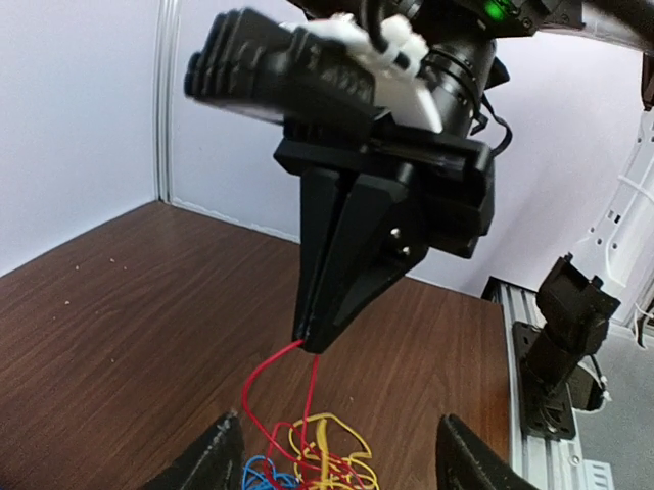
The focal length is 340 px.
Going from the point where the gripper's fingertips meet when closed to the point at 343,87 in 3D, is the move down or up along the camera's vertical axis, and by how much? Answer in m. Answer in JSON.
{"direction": "up", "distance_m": 0.096}

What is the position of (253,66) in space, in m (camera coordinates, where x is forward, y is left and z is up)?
(0.065, 0.018, 0.040)

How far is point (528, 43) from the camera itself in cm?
38.1

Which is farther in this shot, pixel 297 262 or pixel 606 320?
pixel 297 262

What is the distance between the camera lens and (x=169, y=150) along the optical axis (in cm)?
66.9

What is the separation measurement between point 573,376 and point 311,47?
48.1 centimetres

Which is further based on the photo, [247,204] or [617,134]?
[247,204]

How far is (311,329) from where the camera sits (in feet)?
0.469

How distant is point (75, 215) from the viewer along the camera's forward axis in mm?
505

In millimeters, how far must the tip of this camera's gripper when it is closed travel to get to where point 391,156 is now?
102

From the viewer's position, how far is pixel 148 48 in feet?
1.745

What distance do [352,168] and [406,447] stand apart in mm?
254

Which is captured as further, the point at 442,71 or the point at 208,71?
the point at 442,71

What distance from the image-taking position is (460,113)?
148mm

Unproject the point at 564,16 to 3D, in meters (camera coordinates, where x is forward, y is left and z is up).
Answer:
(0.135, -0.132, 0.138)

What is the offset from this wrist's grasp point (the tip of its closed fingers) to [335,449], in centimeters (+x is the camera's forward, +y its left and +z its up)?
(17.1, 0.1, -11.4)

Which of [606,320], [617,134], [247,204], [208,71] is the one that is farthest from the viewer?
[247,204]

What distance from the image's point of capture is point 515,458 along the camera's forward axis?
0.855 ft

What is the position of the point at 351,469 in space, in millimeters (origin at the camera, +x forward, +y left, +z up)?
(246, -12, -176)

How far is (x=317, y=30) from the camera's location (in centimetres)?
7.2

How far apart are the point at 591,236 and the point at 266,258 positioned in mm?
440

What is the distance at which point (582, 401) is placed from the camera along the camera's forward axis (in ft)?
1.052

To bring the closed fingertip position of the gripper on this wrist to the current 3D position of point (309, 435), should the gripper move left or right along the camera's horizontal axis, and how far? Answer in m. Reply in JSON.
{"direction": "left", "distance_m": 0.025}

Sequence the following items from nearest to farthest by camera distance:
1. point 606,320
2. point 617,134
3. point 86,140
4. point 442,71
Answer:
point 442,71 → point 606,320 → point 617,134 → point 86,140

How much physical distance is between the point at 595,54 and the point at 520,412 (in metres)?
0.504

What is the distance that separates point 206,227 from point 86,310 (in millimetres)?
280

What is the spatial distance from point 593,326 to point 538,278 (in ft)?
0.925
